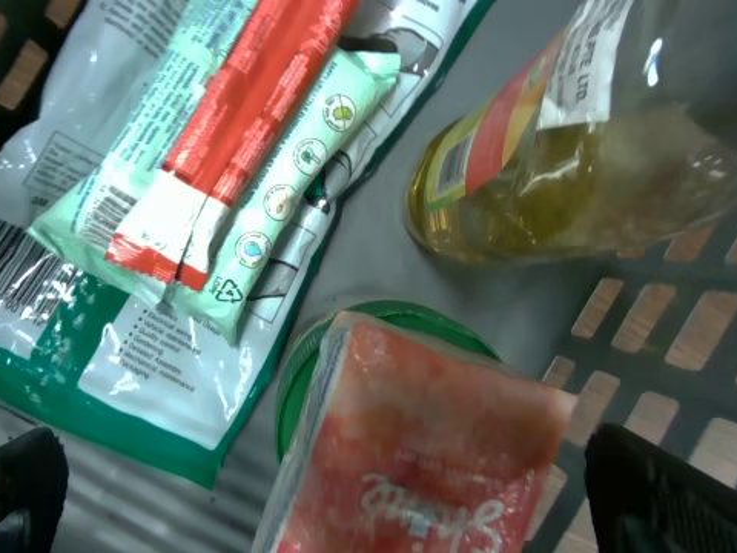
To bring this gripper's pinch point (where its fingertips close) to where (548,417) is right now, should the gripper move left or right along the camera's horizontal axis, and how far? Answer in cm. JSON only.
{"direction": "right", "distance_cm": 4.7}

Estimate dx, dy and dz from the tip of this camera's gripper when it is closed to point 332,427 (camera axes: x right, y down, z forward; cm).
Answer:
(0.1, -0.3, 0.7)

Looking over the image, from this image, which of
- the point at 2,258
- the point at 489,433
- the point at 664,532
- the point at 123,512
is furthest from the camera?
the point at 123,512

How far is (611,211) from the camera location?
0.347 ft

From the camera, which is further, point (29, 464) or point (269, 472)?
point (269, 472)

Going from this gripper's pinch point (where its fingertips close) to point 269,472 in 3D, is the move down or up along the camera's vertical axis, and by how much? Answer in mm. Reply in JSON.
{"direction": "down", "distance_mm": 50}

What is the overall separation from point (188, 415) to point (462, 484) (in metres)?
0.125

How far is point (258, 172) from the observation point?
16.6 centimetres

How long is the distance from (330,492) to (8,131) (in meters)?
0.179

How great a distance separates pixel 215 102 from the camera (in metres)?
0.154

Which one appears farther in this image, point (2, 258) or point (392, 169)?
point (392, 169)

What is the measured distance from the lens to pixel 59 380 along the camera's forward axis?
0.179 metres

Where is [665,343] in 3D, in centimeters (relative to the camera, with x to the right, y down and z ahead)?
(9.4, 2.1, 16.5)

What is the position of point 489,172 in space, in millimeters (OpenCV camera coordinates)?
(31, -27, 132)

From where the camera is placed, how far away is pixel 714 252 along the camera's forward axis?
168mm

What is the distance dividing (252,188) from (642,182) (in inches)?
4.50

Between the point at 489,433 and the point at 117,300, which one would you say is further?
the point at 117,300

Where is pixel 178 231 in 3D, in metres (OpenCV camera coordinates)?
(-0.060, -0.014, 0.153)

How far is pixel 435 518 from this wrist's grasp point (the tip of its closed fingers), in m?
0.030

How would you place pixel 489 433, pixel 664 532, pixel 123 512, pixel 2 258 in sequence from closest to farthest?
pixel 664 532 < pixel 489 433 < pixel 2 258 < pixel 123 512

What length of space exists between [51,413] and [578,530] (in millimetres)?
188

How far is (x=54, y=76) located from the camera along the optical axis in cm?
16.3

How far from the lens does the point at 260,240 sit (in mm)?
167

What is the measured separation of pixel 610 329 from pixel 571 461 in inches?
1.97

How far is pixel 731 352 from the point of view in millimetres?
145

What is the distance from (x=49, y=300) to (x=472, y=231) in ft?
0.496

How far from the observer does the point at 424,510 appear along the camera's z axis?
105mm
